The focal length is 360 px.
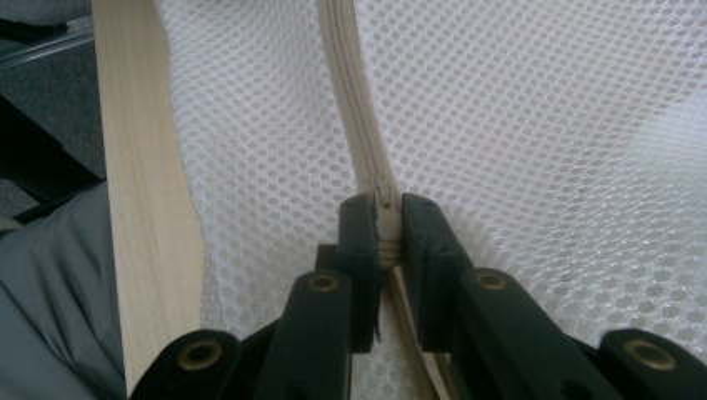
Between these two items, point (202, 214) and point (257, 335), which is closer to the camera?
point (257, 335)

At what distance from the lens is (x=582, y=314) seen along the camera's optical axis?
3.51 inches

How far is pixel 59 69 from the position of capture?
40.18 inches

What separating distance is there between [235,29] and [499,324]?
0.480ft

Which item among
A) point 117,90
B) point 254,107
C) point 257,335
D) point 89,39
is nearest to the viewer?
point 257,335

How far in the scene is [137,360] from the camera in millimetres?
130

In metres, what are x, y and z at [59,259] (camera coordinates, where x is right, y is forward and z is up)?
(-0.164, 0.201, -0.033)

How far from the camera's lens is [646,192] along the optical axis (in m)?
0.100

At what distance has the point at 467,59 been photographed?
0.136m

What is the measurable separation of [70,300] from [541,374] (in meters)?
0.230

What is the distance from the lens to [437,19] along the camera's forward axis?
142 millimetres

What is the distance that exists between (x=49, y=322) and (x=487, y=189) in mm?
226

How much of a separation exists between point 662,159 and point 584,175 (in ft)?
0.066

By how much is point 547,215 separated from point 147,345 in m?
0.143

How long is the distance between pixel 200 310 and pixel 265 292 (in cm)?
4.9

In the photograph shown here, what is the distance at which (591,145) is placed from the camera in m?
0.117

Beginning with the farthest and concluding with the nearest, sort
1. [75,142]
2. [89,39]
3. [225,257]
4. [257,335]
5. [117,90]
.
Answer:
[89,39] → [75,142] → [117,90] → [225,257] → [257,335]

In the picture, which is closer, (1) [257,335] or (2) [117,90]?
(1) [257,335]

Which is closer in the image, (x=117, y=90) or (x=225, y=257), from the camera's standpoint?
(x=225, y=257)

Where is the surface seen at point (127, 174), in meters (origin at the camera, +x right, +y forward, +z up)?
(-0.096, 0.153, 0.011)

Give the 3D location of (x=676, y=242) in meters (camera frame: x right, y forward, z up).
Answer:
(0.082, 0.091, -0.011)

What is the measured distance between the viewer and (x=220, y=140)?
0.398 ft

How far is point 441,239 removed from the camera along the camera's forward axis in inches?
3.03
